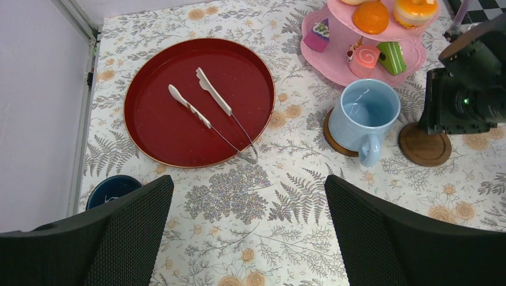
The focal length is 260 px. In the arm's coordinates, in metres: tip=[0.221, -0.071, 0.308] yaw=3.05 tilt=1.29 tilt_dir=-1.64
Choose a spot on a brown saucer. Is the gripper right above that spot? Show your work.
Brown saucer: at (333, 142)
Going straight down, the gripper lands at: (262, 230)
Offset right in the picture: about 0.131 m
Offset up in the picture: about 0.151 m
Picture right, in the arm's axes = (cos(yaw), sin(yaw)) = (cos(3.05), sin(3.05)) = (-0.996, 0.091)
Picture up, in the arm's axes = (-sin(yaw), cos(yaw)) = (-0.091, -0.996)
Move = offset right * picture right + offset up * picture up = 0.131 * (-0.996, 0.091) + 0.151 * (-0.091, -0.996) = (-0.144, -0.138) m
Goal = tip + move = (0.221, -0.071) + (-0.144, -0.138) = (0.077, -0.209) m
Length of the move = sqrt((-0.144)^2 + (-0.138)^2) = 0.199 m
Lined up (within 0.02 m)? 0.199 >= 0.02, so no
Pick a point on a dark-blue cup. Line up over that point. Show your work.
Dark-blue cup: at (110, 189)
Going straight down, the gripper lands at: (262, 230)
Offset right in the picture: about -0.233 m
Offset up in the picture: about 0.052 m
Picture right, in the arm's axes = (cos(yaw), sin(yaw)) = (cos(3.05), sin(3.05)) = (-0.996, 0.091)
Picture up, in the arm's axes = (-sin(yaw), cos(yaw)) = (-0.091, -0.996)
Move = offset right * picture right + offset up * picture up = -0.233 * (-0.996, 0.091) + 0.052 * (-0.091, -0.996) = (0.227, -0.073) m
Goal = tip + move = (0.221, -0.071) + (0.227, -0.073) = (0.448, -0.144) m
Length of the move = sqrt(0.227^2 + (-0.073)^2) = 0.238 m
Lined up already (within 0.02 m)? 0.238 >= 0.02, so no
